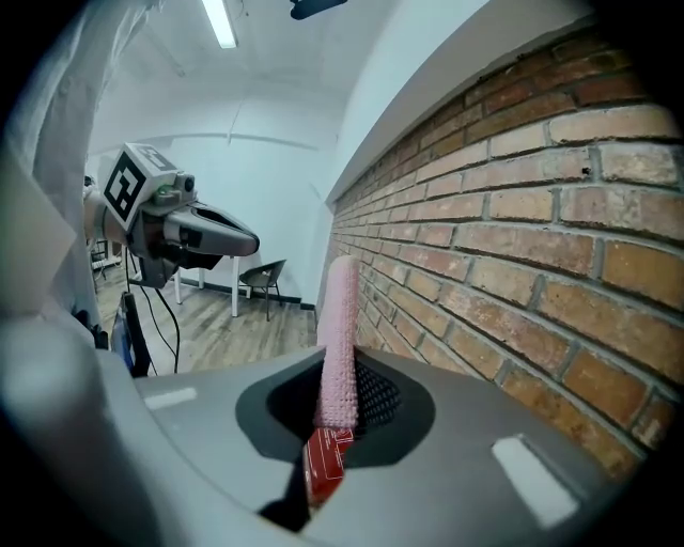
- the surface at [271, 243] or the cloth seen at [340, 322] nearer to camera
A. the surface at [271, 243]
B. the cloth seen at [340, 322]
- B
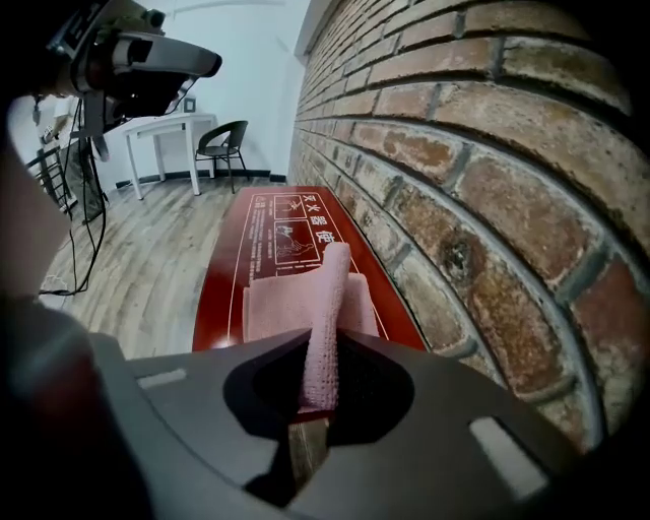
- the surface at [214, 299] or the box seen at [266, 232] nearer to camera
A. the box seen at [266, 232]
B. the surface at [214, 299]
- B
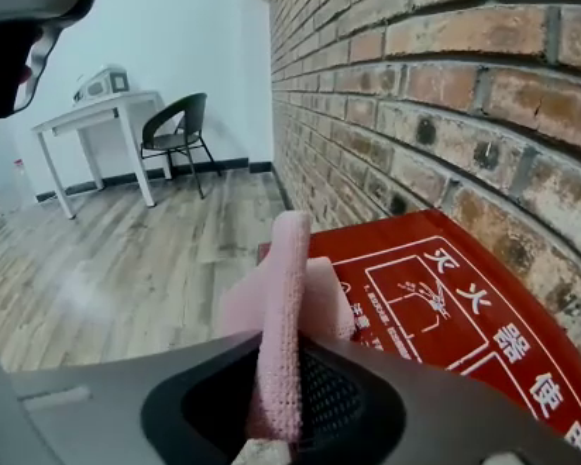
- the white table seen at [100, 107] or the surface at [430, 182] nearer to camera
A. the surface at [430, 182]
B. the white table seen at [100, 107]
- A
